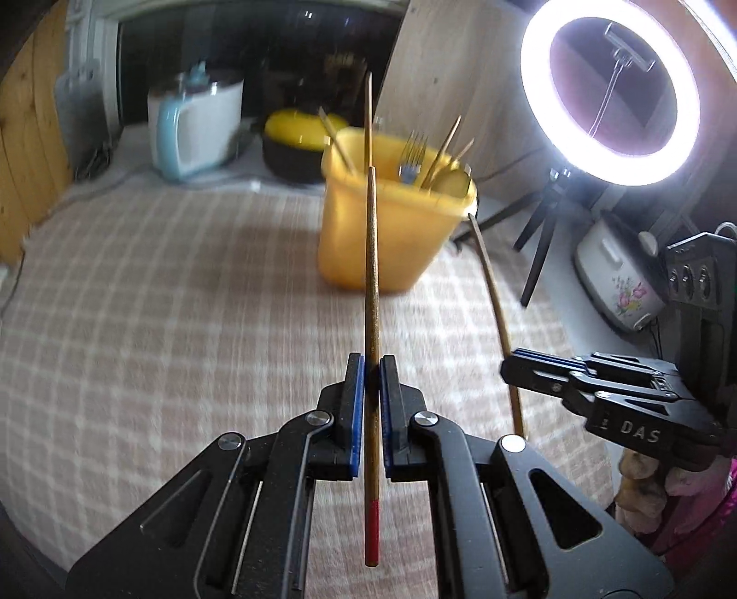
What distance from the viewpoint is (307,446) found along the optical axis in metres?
0.068

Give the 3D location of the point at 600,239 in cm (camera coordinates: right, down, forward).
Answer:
(46.1, -10.5, 42.2)

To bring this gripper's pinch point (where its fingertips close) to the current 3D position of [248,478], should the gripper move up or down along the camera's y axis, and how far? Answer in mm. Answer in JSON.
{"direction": "down", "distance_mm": 17}

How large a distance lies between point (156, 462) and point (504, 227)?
0.635 metres

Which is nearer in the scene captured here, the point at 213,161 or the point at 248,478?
the point at 248,478

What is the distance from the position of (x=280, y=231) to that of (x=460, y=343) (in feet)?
0.842

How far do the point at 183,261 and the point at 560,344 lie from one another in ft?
1.726

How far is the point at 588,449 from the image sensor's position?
25.6 cm

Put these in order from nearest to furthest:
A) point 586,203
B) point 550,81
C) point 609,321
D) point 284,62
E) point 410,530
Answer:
point 410,530 < point 550,81 < point 284,62 < point 609,321 < point 586,203

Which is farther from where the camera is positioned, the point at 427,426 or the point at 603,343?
the point at 603,343

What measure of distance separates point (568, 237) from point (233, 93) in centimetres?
82.4

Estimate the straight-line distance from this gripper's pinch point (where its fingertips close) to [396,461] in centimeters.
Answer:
6.7

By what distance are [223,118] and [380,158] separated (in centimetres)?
26.7

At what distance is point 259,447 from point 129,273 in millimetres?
306

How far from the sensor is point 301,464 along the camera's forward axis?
0.060m

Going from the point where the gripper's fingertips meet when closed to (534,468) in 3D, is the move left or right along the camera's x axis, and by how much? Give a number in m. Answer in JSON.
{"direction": "right", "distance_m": 0.042}

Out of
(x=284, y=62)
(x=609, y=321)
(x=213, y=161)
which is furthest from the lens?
(x=609, y=321)

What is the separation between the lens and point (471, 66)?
0.369 metres

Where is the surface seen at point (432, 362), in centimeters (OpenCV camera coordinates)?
(6.6, 7.4, 28.7)

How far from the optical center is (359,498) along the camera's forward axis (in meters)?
0.188

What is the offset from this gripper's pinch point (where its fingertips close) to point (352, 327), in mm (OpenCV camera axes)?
(-18, 1, 158)

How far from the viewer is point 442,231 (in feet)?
0.814

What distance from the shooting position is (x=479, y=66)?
369mm

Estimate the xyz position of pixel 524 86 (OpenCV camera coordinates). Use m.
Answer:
(0.187, -0.247, 0.238)

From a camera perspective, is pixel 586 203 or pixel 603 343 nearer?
pixel 603 343

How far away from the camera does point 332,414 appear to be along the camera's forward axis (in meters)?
0.083

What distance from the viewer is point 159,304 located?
23.5 cm
